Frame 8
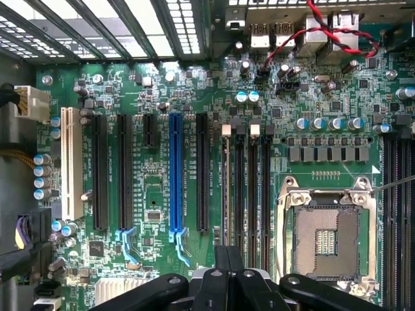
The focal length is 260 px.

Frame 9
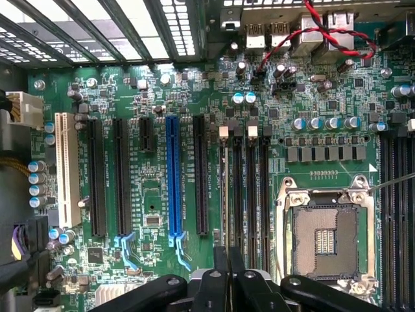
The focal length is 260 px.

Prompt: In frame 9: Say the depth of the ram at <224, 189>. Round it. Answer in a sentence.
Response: Its depth is about 8 inches.

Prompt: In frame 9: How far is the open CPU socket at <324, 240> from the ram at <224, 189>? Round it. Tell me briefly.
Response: Straight line: 3 inches.

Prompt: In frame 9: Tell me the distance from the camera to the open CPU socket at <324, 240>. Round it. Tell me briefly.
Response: 8 inches.

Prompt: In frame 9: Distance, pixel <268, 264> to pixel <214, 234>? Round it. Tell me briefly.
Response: Approximately 2 inches.

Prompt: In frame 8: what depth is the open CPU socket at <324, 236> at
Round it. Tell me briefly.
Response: Estimated at 8 inches.

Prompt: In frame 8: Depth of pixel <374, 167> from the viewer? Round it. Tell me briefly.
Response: Somewhere near 8 inches.

